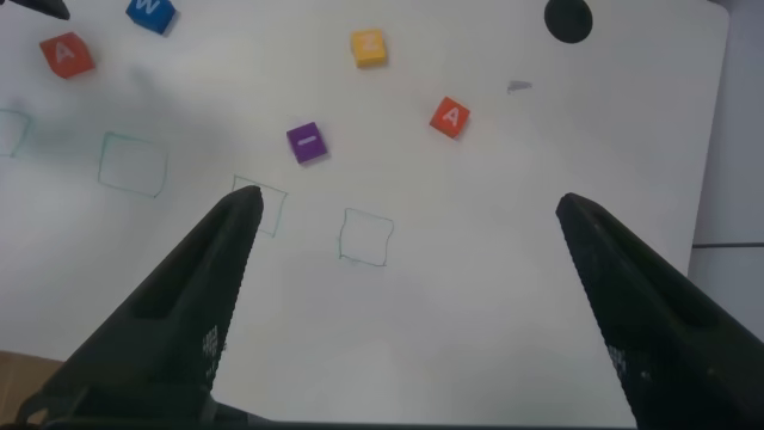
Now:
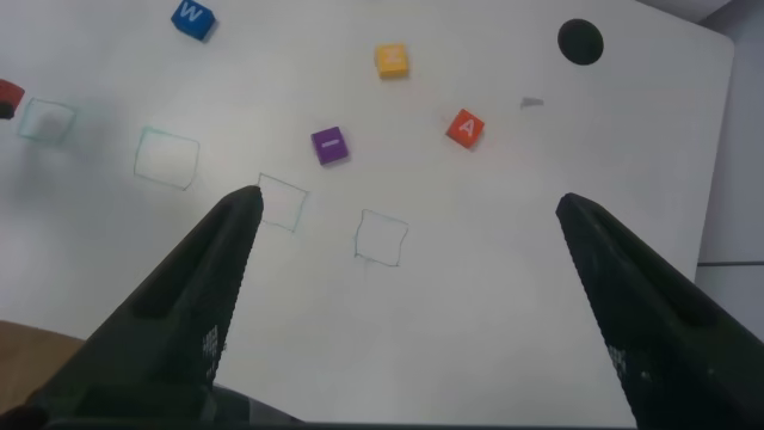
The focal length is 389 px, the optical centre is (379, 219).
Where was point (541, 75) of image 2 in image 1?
[528, 57]
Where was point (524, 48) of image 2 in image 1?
[509, 28]
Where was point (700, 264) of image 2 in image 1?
[695, 246]
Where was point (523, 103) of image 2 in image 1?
[510, 87]
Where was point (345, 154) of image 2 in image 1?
[324, 151]
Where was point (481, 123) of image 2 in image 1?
[466, 111]
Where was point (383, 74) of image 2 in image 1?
[360, 63]
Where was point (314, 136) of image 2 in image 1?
[289, 134]
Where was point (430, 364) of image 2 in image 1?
[422, 365]
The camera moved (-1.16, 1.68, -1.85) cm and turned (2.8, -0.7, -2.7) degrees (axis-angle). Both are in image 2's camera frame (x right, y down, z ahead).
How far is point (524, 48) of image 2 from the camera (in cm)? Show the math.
Same point in image 1: (509, 28)
Lens distortion: small
With the camera's turn undone = (509, 28) rotated by (-2.8, 0.7, 2.7) degrees = (520, 57)
Disparity in y = 57 - 48 = 9 px, too small to triangulate
Depth ≈ 45.0 cm
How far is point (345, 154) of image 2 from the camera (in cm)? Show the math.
Same point in image 1: (324, 151)
Lens distortion: small
With the camera's turn undone = (324, 151) rotated by (-2.8, 0.7, 2.7) degrees = (332, 168)
Disparity in y = 168 - 154 = 14 px
Pixels from centre = 168 - 219 = -51 px
Depth = (focal length × move down - pixels from centre × move ahead) / disparity = (389 × 1.68 - (-51) × (-1.85)) / 14 = (653.52 - 94.35) / 14 = 559.17 / 14 = 39.9 cm
